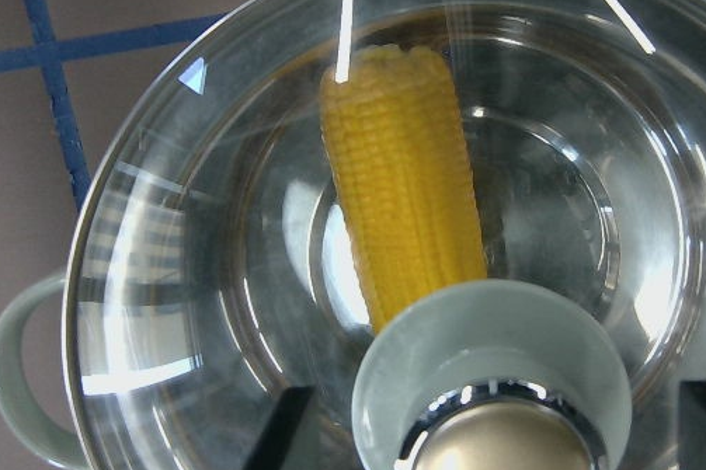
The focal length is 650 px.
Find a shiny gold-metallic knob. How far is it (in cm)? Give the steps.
Pixel: (498, 466)
Endpoints: (420, 448), (585, 448)
Span in the image = 585 - 420 = 165 px
Actual span ≈ 3.8 cm
Distance from the camera = focal length × actual span / span in the image = 650 × 3.8 / 165 = 15.0 cm
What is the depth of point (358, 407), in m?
0.172
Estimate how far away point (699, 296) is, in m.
0.256
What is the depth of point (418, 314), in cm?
17.0
